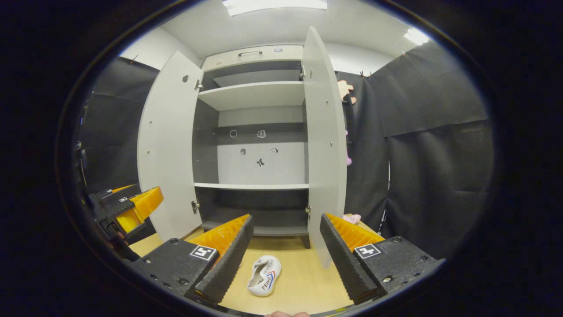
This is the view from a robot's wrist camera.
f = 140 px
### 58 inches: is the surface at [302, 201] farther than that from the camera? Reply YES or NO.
NO.

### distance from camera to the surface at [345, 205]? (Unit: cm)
Roughly 97.2 centimetres.

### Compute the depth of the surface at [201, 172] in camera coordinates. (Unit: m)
The depth is 0.569 metres.

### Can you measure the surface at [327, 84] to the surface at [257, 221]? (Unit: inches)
I get 23.5 inches.

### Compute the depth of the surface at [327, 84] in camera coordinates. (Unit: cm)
24.2 centimetres from the camera.

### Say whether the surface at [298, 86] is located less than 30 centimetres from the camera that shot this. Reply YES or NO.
NO.

